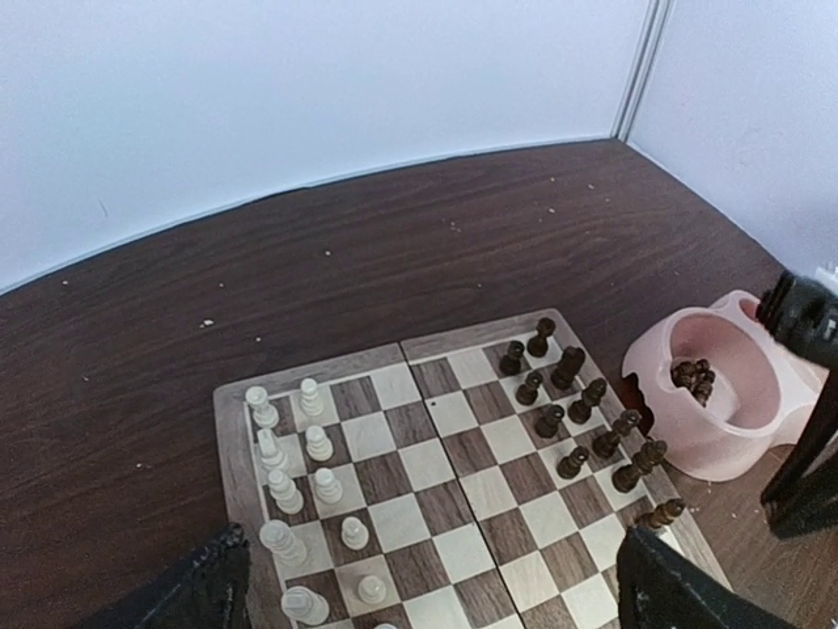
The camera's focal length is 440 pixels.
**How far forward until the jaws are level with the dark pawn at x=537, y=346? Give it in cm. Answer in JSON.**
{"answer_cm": 23}

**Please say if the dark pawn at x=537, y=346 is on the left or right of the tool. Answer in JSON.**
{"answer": "right"}

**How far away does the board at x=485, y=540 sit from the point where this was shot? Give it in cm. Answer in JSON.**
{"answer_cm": 24}

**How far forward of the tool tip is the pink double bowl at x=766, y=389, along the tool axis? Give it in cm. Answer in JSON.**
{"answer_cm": 20}

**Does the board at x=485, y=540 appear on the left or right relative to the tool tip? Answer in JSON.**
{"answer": "right"}

